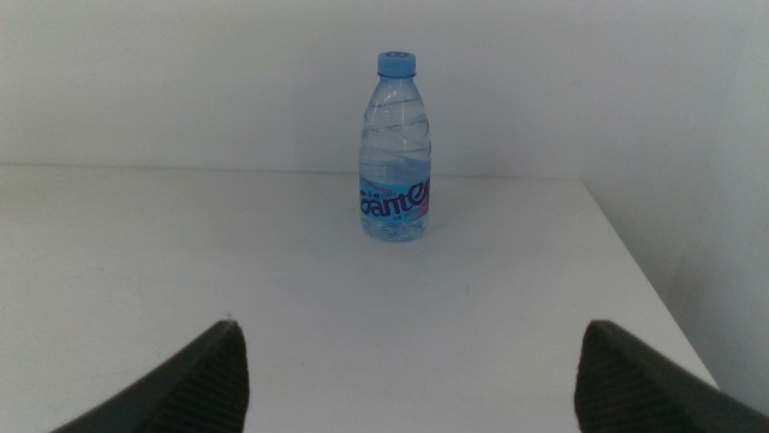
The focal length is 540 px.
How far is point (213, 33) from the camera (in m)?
0.577
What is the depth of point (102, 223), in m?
0.532
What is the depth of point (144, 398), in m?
0.084
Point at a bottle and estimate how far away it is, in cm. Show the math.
Position in the image: (397, 146)
Edge pixels: (395, 52), (395, 241)
Size in the image = 241 - 52 = 189 px
Actual size ≈ 16.9 cm
Distance from the camera = focal length × actual size / size in the image = 540 × 16.9 / 189 = 48.3 cm
